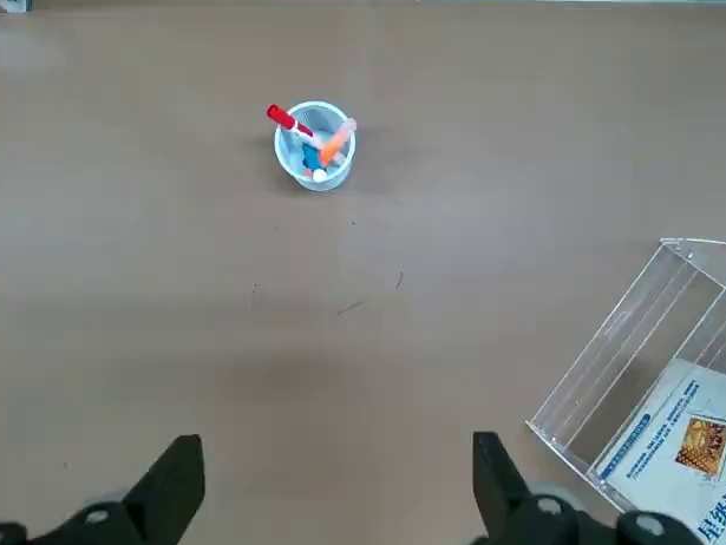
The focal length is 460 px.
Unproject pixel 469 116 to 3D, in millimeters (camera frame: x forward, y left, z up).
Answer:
(607, -141, 208)

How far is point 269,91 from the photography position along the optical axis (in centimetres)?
60.7

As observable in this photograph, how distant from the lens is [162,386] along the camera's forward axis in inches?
24.43

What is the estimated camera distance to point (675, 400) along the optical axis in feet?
1.652

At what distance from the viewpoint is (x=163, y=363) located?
0.619m

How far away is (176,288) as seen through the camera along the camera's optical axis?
0.616 m

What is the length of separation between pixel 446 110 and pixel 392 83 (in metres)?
0.081

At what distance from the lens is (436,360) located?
0.618 metres

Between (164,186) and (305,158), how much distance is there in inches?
8.12

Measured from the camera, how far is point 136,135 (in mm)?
609

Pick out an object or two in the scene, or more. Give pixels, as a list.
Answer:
- rack [649,381]
- small clear pen cup [315,145]

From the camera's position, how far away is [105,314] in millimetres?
617

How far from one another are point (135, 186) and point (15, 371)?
300 mm

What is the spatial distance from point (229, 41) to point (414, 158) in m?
0.290

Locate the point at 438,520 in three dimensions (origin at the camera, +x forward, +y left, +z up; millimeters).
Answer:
(627, -105, -345)
